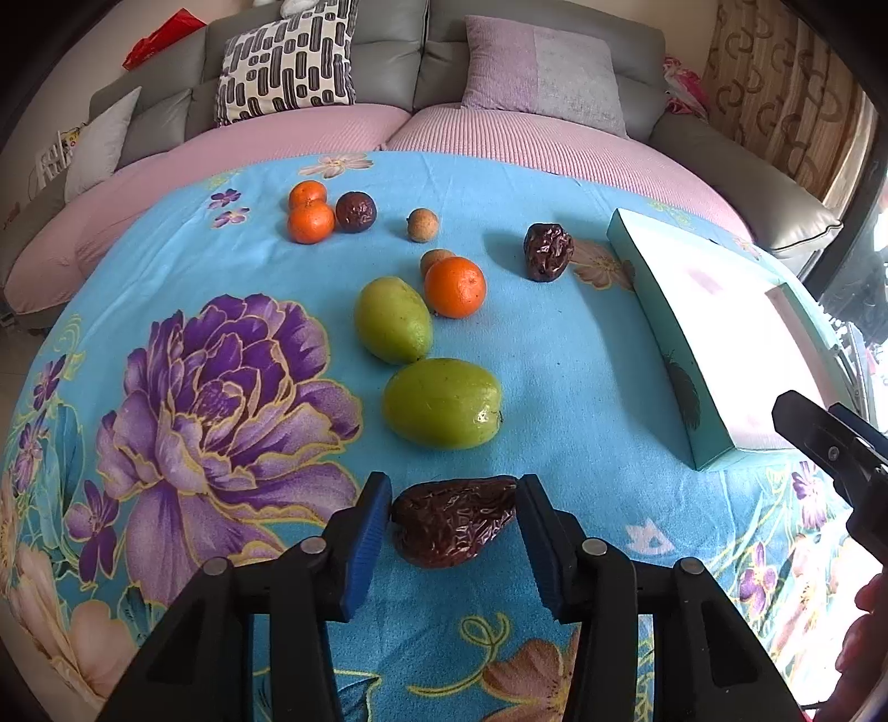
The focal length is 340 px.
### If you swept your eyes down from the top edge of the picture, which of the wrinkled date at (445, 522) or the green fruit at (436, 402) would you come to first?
the green fruit

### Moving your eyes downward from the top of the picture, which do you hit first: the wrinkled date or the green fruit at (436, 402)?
the green fruit

